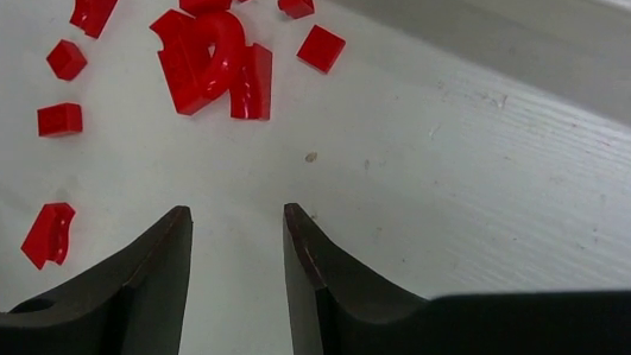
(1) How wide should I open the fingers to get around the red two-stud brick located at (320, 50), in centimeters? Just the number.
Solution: 1.7
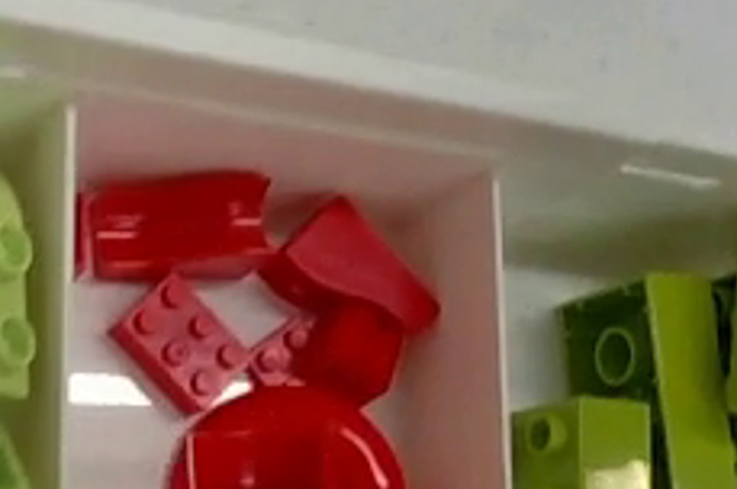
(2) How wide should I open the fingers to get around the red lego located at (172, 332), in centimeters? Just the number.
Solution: 2.2
